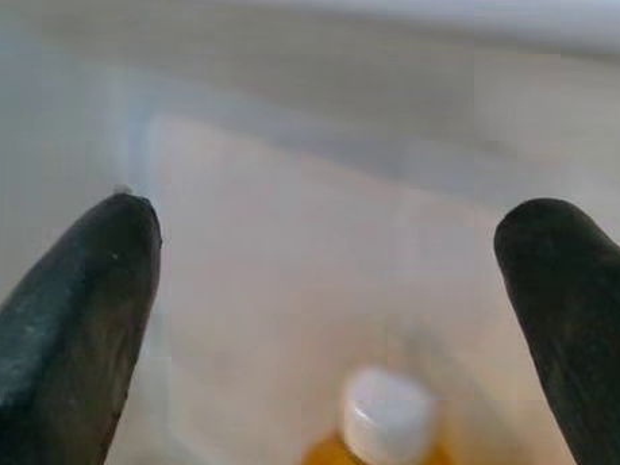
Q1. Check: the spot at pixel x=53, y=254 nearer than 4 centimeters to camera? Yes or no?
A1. no

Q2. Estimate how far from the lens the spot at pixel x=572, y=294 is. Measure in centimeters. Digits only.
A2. 7.9

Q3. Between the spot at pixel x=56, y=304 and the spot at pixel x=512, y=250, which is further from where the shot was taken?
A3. spot at pixel x=512, y=250

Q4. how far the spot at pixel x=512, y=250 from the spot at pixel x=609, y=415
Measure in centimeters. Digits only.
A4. 3.3

